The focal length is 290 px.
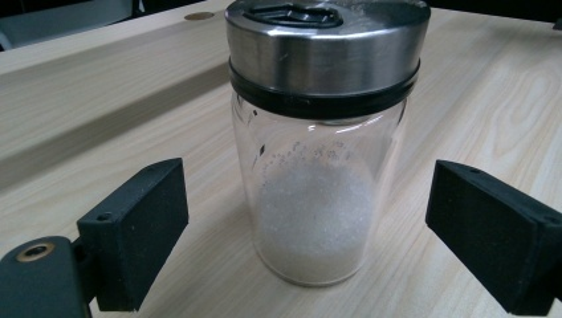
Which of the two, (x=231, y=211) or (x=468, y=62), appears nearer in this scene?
(x=231, y=211)

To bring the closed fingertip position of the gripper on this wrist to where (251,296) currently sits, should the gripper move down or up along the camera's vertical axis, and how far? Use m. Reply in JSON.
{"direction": "down", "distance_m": 0.048}

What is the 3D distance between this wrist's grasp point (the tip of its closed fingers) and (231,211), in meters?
0.052

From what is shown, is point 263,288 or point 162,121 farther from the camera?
point 162,121

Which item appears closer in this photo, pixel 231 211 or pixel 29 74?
pixel 231 211

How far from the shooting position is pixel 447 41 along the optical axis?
31.4 centimetres

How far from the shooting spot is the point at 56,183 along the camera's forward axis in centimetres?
15.3

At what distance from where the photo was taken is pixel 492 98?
0.225 meters

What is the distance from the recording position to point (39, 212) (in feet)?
0.457

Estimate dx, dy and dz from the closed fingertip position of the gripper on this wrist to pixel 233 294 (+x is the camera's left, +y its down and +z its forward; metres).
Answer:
(0.029, 0.048, 0.003)

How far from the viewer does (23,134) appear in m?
0.188

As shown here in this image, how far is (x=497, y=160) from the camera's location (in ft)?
0.572

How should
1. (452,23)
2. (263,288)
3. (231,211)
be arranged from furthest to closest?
(452,23) > (231,211) > (263,288)

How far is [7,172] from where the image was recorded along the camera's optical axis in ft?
0.523

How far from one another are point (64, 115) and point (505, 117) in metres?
0.318

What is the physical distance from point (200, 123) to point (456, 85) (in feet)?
0.696

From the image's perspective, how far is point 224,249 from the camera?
0.131 metres

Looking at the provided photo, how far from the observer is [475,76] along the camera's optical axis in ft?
0.831

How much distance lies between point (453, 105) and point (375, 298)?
0.171 m

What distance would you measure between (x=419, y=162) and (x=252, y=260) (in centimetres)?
11.7

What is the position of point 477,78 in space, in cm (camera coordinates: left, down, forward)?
(-17.2, -7.0, 24.9)

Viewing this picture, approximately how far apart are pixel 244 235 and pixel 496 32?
38.3 cm

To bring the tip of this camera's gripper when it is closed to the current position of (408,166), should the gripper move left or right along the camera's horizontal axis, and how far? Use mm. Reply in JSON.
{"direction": "right", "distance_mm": 68}

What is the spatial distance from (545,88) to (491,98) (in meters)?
0.055

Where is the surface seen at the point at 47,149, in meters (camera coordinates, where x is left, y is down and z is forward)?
(0.144, -0.006, 0.175)

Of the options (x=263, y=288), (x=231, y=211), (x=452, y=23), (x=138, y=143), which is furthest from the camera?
(x=452, y=23)

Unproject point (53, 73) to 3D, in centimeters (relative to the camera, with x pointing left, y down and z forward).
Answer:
(20.8, -7.9, 26.1)
